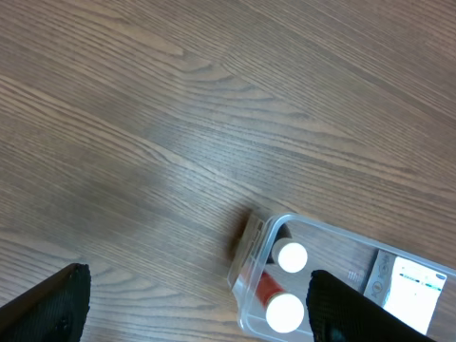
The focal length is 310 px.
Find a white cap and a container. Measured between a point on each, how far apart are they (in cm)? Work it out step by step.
White cap: pixel (293, 256), depth ~ 29.7 cm
Container: pixel (345, 253), depth ~ 43.4 cm
Difference in the image plane ~ 12.1 cm
Depth difference = 43.4 - 29.7 = 13.7 cm
Straight-line distance = sqrt(difference in the image plane**2 + depth difference**2) = sqrt(12.1**2 + 13.7**2) = 18.3 cm
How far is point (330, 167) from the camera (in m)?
0.42
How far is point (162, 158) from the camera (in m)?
0.39
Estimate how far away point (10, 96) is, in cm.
35.5
